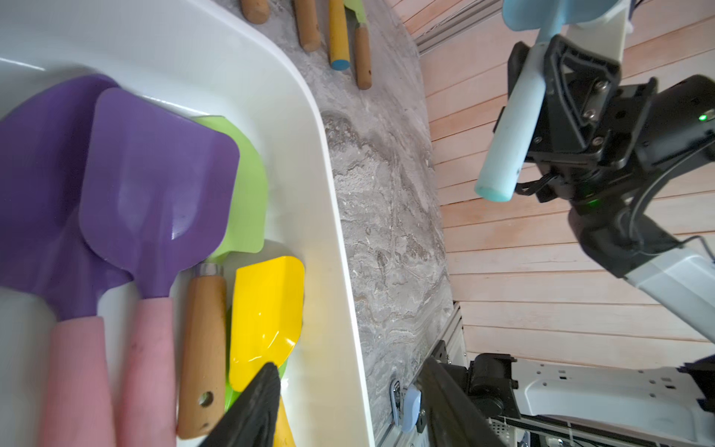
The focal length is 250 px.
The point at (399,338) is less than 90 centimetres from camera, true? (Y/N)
Y.
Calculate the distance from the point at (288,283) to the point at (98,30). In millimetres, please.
Straight line: 165 millimetres.
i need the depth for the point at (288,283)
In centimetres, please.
Approximately 19.8 centimetres.
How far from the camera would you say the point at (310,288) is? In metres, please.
About 0.205 metres from the camera.
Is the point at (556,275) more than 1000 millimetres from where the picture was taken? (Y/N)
N.
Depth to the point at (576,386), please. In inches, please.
The depth is 14.2 inches.
